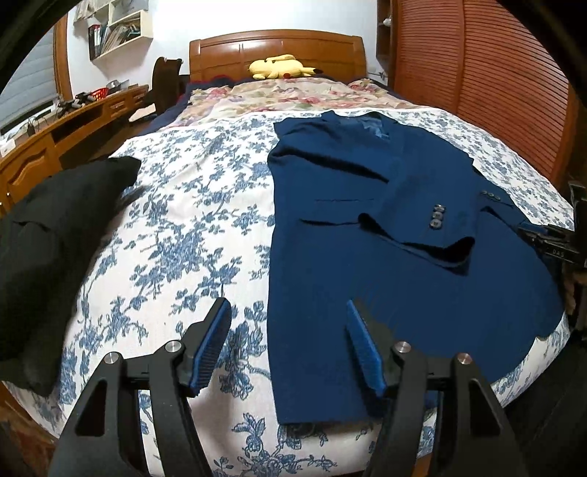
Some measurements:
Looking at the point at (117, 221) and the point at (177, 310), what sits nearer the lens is the point at (177, 310).
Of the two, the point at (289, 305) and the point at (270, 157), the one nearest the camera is the point at (289, 305).
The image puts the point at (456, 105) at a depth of 77.1 centimetres.
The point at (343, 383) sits 9.7 centimetres from the camera.
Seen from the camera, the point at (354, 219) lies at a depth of 22.1 centimetres.
